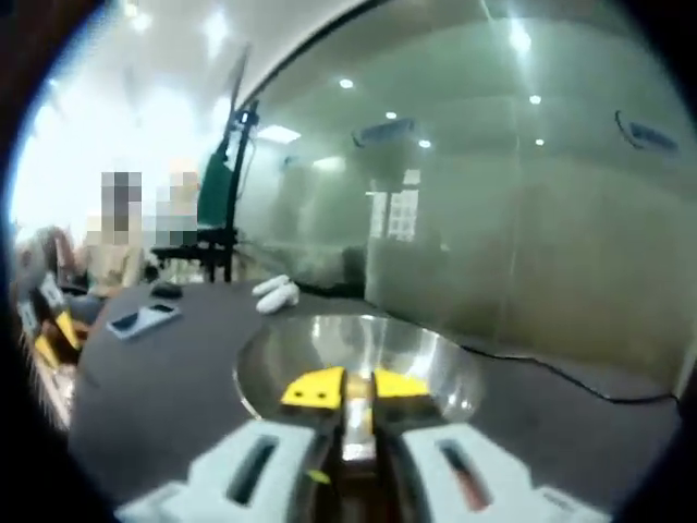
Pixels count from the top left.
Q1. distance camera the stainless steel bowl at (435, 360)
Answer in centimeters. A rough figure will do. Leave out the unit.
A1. 20

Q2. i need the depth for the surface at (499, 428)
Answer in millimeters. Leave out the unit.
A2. 170

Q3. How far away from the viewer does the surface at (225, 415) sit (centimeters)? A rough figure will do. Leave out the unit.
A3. 17

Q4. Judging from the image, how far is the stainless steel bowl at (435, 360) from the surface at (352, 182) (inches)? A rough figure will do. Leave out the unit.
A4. 25

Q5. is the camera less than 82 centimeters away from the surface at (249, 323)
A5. yep

